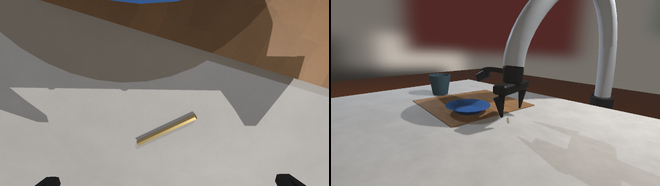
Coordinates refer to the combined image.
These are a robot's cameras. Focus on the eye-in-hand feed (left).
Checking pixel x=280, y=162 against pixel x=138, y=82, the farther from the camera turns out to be pixel x=280, y=162.
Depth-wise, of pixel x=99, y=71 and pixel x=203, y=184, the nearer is pixel x=99, y=71.
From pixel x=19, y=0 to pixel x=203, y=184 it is 14.8 cm.
